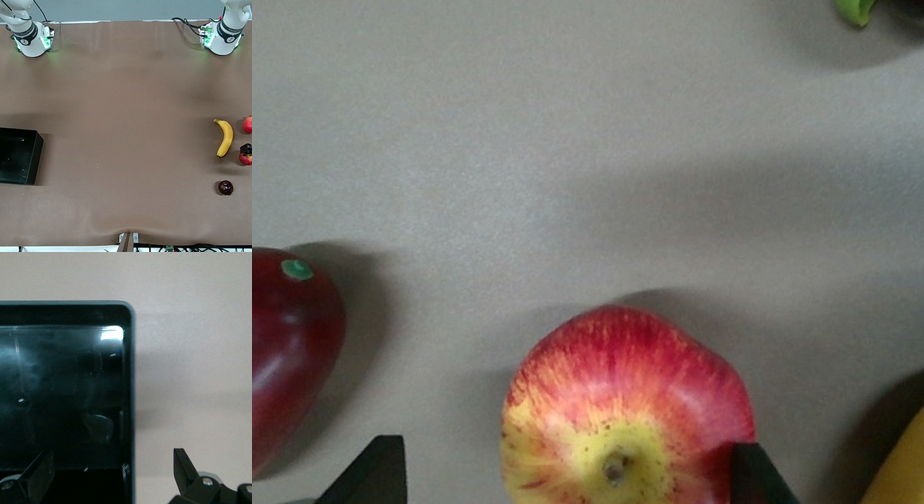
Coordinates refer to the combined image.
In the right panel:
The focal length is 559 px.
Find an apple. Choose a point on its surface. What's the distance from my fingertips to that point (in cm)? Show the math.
Where the fingertips would meet: at (568, 469), depth ≈ 16.4 cm
Apple: at (624, 439), depth ≈ 14.5 cm
Forward = object depth - fingertip depth = 14.5 - 16.4 = -1.9 cm
Right of the fingertips ≈ 1.6 cm
Down from the fingertips ≈ -1.5 cm
Distance = √(forward² + right² + down²) = √((-1.9)² + 1.6² + (-1.5)²) = 2.9 cm
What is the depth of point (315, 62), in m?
0.207
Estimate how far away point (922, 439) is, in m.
0.180
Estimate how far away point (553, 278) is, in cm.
20.6
